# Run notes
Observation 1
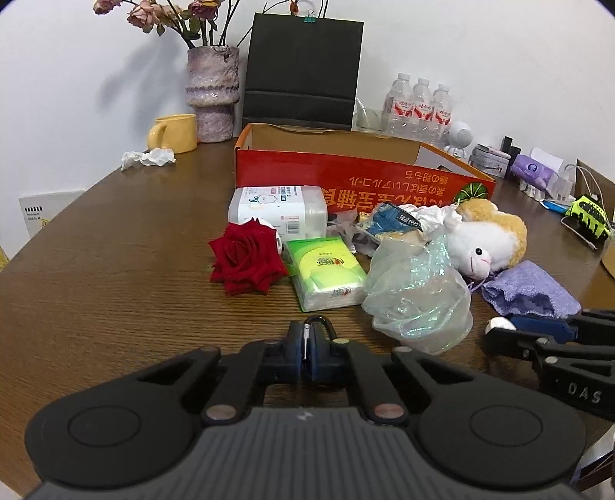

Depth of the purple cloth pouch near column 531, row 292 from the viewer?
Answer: 197 mm
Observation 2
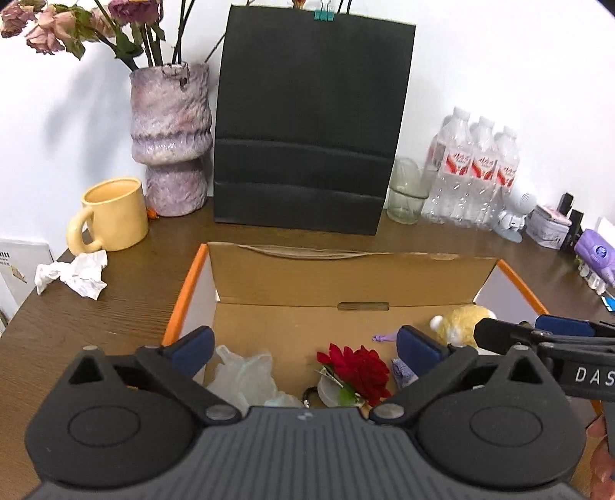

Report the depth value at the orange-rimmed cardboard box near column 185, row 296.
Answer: 190 mm
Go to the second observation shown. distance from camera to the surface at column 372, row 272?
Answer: 284 mm
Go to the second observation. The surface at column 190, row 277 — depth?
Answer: 208 mm
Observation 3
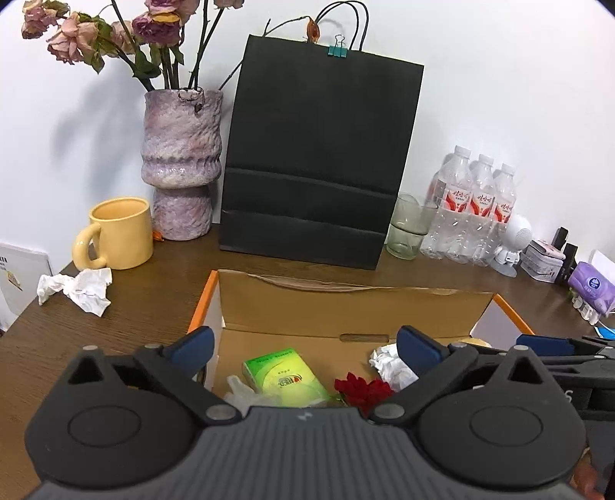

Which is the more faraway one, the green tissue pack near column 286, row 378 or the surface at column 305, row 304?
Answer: The surface at column 305, row 304
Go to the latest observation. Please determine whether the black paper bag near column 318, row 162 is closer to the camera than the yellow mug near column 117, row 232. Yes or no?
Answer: No
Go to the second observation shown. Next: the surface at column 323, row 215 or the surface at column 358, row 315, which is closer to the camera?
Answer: The surface at column 358, row 315
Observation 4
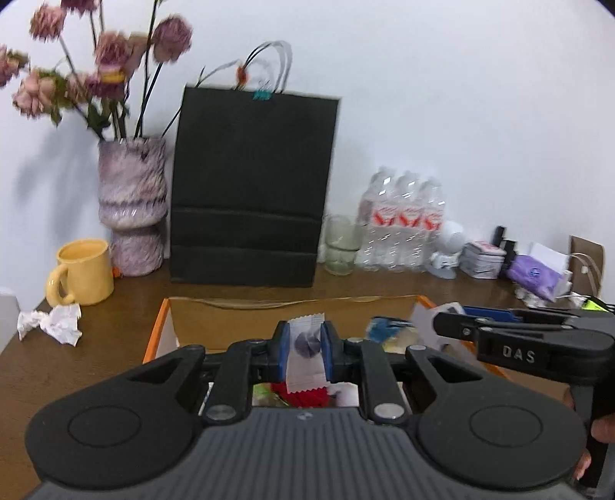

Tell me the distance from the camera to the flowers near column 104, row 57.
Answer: 233 mm
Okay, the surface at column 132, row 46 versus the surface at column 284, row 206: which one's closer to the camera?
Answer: The surface at column 132, row 46
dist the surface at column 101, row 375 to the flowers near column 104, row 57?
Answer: 394 mm
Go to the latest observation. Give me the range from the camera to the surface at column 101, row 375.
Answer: 245 mm
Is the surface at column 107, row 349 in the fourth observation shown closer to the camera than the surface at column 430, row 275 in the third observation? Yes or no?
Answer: Yes
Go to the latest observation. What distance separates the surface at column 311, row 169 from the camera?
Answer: 447 mm
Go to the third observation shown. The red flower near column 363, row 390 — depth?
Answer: 191 mm
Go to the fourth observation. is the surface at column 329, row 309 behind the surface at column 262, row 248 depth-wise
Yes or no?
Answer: No
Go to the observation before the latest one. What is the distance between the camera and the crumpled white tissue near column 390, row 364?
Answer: 237 mm
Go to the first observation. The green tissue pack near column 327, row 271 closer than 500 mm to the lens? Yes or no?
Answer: Yes
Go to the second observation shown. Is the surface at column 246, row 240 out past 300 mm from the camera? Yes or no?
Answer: Yes
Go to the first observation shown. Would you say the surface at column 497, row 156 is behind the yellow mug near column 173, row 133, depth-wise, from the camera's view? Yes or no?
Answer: Yes
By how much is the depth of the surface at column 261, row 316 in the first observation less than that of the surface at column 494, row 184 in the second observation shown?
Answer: 275 mm
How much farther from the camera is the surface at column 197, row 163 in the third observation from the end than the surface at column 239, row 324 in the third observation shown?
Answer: 136 mm
